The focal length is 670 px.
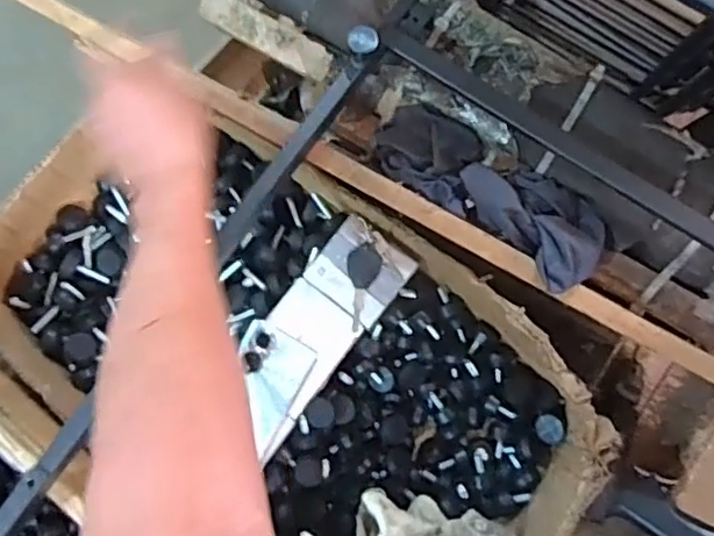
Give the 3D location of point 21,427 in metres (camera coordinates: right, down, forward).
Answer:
(-0.287, 0.132, 0.586)

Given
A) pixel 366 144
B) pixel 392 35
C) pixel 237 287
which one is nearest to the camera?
pixel 392 35

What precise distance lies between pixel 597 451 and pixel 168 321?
0.384 m

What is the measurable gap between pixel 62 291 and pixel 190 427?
16.60 inches

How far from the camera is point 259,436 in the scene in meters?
0.650

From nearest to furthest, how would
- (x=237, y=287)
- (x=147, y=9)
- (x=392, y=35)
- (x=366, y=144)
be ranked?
(x=392, y=35) < (x=366, y=144) < (x=237, y=287) < (x=147, y=9)

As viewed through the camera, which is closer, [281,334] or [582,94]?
[582,94]

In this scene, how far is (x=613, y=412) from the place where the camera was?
0.771 metres

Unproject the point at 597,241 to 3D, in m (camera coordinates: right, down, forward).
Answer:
(0.210, -0.027, 0.592)

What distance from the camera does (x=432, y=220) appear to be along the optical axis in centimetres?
59.6

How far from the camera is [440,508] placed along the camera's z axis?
0.672 meters

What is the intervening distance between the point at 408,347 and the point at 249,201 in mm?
246

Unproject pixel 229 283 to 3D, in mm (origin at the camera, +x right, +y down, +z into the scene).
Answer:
(-138, 12, 723)

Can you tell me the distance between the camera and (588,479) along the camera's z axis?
0.588m

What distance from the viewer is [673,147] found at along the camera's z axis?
1.899 ft

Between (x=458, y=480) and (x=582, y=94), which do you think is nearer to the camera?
(x=582, y=94)

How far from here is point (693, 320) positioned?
60.9 cm

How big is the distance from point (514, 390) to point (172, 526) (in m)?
0.437

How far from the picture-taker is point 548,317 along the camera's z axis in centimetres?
76.0

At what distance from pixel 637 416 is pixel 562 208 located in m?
0.303

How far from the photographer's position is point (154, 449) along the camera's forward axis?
0.349 m

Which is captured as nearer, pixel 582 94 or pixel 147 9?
pixel 582 94

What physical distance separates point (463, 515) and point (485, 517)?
2.1 cm
